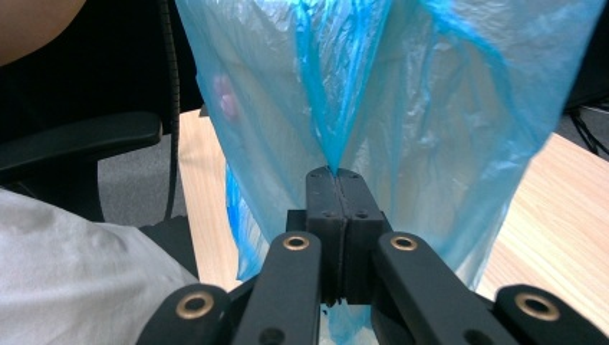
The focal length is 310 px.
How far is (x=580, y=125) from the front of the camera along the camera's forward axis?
61.08 inches

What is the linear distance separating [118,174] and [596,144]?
2.21 meters

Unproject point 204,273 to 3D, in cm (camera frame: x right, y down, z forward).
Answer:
(-11.4, 11.7, 35.8)

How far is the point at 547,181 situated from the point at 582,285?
0.16 meters

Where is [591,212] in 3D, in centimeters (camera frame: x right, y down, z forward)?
(36.9, 5.1, 39.8)

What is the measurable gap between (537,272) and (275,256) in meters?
0.39

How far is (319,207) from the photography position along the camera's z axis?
0.09 m

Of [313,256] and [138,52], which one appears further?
[138,52]

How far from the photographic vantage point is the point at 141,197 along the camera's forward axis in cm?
130.3

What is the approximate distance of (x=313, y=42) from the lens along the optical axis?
119 mm

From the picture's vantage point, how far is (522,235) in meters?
0.38

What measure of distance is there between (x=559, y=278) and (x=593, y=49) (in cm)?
155.6

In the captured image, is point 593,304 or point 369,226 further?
point 593,304

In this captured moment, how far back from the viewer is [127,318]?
32.2 cm

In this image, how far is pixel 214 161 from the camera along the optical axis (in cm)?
50.5

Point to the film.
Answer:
[338,108]

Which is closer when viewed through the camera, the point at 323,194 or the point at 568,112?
the point at 323,194

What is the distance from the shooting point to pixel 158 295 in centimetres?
36.4
